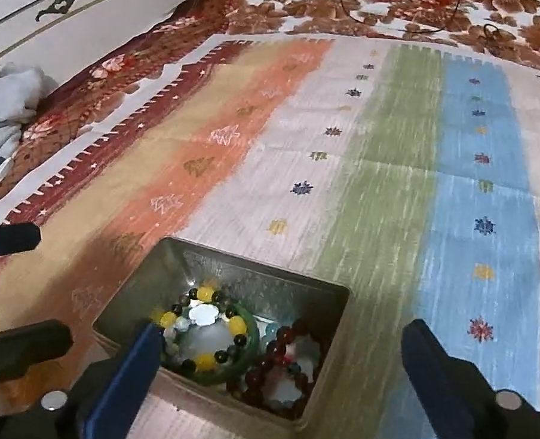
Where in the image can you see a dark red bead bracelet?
(278, 371)

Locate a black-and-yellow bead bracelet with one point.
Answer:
[203, 317]

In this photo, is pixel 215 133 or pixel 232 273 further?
pixel 215 133

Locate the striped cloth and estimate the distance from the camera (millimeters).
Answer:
(493, 204), 325 millimeters

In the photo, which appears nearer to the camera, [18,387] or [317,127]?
[18,387]

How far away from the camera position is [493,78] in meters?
0.525

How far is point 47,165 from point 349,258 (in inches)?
18.28

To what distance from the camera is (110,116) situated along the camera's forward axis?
0.582 metres

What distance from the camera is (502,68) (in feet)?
1.814

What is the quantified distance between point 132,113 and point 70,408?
1.934ft

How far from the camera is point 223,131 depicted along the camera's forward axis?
483 millimetres

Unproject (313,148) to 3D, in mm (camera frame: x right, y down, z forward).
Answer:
(52, -86, 434)

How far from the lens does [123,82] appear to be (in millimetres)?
686

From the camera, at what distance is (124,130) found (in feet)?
1.770

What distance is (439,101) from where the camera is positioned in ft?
1.585

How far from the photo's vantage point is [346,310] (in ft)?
0.654

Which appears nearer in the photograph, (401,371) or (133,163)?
(401,371)

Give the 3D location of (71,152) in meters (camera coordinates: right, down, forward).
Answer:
(-0.311, -0.106, 0.508)

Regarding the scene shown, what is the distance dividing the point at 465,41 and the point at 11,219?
899mm

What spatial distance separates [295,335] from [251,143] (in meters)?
0.274
